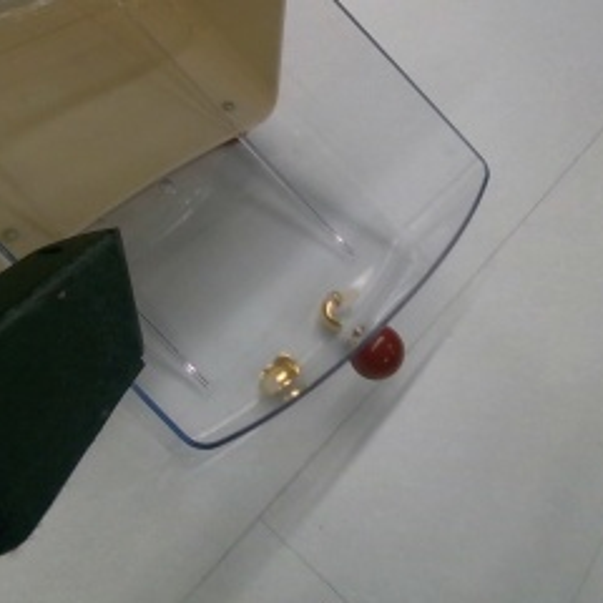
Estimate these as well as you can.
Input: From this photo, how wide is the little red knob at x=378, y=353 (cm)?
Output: 1.6 cm
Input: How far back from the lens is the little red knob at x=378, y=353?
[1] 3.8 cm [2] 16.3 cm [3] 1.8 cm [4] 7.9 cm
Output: 2
